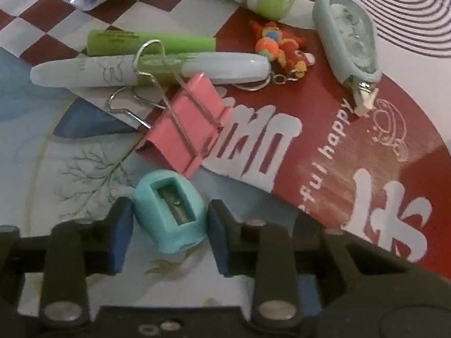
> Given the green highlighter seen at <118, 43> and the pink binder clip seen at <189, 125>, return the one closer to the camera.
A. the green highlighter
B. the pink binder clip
B
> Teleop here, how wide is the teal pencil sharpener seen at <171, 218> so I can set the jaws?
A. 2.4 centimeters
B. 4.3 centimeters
A
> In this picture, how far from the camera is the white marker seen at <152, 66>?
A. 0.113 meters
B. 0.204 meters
B
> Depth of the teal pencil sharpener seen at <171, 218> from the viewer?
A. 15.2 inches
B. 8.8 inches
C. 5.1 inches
C
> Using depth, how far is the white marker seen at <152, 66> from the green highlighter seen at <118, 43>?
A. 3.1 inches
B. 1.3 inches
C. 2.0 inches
B
